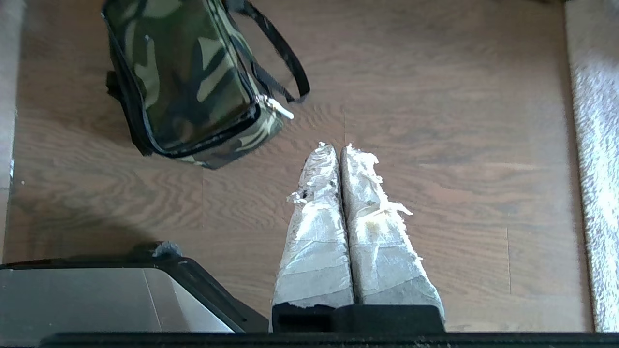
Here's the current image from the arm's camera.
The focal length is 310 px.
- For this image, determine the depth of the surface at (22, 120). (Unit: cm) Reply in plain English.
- The surface at (22, 120) has a depth from the camera of 69.4cm.
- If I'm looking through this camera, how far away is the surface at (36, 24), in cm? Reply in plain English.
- The depth of the surface at (36, 24) is 71.0cm.
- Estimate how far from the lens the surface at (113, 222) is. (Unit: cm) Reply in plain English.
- The surface at (113, 222) appears at a camera distance of 66.2cm.
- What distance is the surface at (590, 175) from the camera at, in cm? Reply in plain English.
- The surface at (590, 175) appears at a camera distance of 60.4cm.
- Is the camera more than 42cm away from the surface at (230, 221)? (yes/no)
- yes
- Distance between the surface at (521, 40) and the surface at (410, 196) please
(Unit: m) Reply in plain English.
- The real-world distance between the surface at (521, 40) and the surface at (410, 196) is approximately 0.396m.
